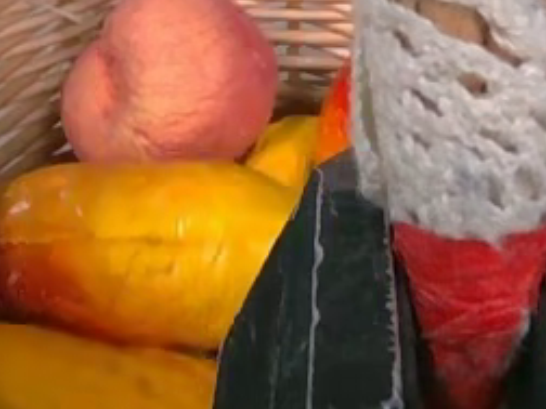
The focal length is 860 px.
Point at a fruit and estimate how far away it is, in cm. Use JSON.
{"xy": [172, 83], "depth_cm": 23.5}
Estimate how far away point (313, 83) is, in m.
0.29
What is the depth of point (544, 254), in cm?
6.7
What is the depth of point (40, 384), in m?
0.18
